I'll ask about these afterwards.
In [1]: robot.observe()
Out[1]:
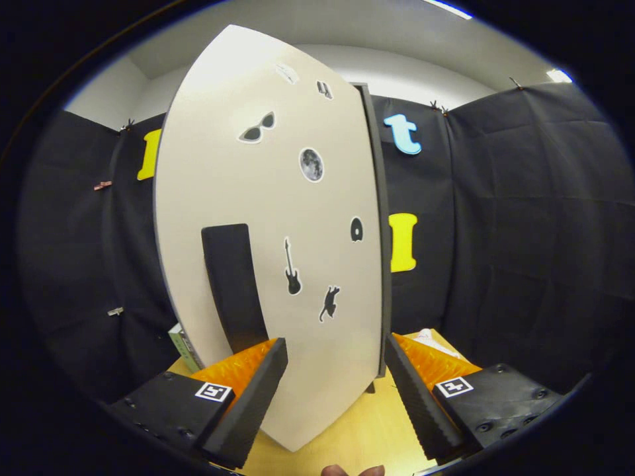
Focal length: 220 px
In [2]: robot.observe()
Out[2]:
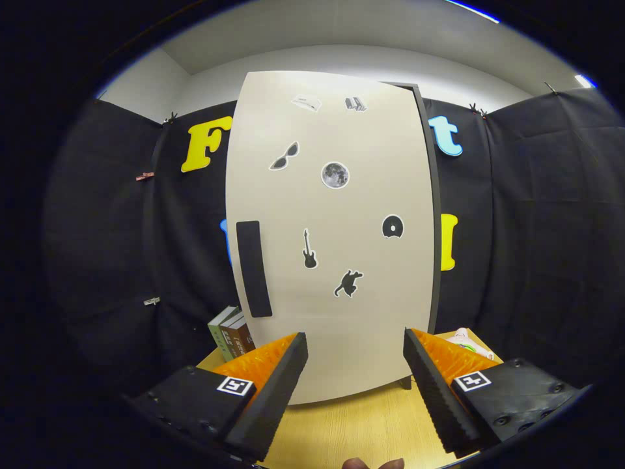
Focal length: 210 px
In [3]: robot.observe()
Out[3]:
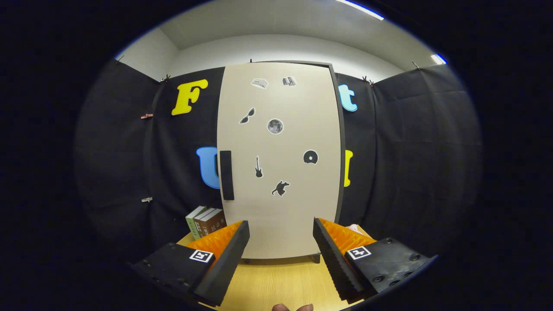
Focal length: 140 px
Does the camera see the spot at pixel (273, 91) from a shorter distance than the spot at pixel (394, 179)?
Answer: yep
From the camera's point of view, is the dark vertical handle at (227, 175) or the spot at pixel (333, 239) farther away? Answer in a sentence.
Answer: The dark vertical handle at (227, 175), it's more distant.
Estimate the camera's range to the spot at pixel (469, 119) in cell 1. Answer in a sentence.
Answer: It's about 29.1 inches away.
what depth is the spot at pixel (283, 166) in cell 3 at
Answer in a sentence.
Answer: The spot at pixel (283, 166) in cell 3 sits about 15.4 inches away.
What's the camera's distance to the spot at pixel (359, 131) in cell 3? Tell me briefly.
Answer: Around 36.6 inches.
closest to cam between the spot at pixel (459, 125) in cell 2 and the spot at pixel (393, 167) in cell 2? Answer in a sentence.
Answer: The spot at pixel (393, 167) in cell 2 is closer to the camera.
